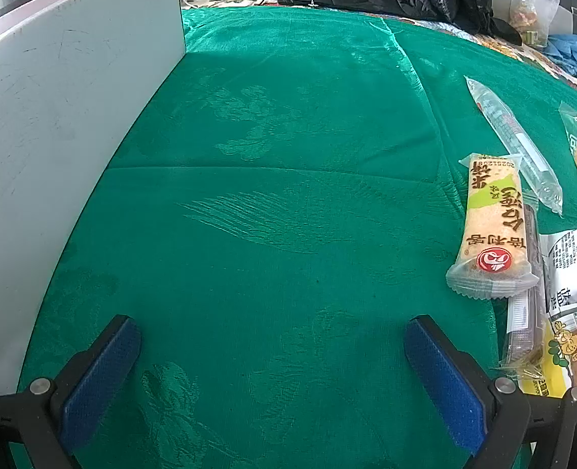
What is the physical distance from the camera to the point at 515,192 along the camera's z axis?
0.124 meters

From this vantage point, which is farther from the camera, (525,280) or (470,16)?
(470,16)

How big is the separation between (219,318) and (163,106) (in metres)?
0.159

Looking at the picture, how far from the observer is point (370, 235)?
0.451ft

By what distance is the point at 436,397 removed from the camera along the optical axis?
81 millimetres

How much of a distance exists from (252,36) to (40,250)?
27.8cm

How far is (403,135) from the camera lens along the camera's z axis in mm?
183

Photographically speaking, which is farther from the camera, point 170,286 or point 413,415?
point 170,286

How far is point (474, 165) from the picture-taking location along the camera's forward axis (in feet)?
0.485

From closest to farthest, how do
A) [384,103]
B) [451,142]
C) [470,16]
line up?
[451,142] → [384,103] → [470,16]

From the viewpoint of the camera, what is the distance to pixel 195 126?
0.589 feet

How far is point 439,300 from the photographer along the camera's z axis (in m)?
0.120

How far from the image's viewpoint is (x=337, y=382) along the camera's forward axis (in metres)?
0.101

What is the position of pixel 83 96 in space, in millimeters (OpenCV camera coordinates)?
(-103, -70, 122)

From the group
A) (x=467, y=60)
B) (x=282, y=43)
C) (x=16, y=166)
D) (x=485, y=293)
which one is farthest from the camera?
(x=467, y=60)

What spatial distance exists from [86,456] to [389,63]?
343mm

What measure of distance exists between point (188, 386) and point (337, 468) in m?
0.060

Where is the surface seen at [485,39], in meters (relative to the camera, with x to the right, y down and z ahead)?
(0.556, -0.529, 0.610)

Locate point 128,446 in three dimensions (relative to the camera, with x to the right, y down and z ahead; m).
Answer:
(-0.055, 0.076, 0.081)

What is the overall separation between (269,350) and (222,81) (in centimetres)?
19.5

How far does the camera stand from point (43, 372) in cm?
9.0

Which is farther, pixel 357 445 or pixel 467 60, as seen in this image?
pixel 467 60

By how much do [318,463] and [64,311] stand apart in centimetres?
11.8
